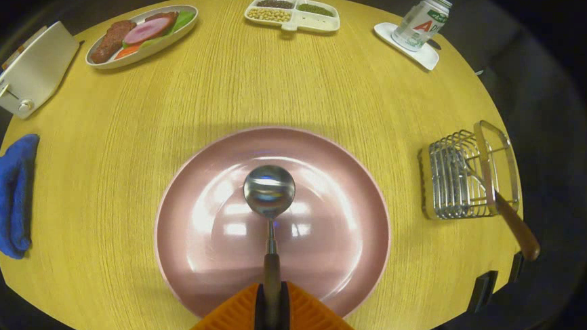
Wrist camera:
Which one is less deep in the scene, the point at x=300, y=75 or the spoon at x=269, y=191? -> spoon at x=269, y=191
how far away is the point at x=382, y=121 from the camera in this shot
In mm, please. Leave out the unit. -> 251
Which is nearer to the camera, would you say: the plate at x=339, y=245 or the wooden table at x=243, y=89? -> plate
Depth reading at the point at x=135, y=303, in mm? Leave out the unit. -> 137
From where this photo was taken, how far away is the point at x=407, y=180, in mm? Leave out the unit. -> 228
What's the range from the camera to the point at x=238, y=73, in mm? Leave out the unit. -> 242
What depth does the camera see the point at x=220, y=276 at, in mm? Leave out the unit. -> 157
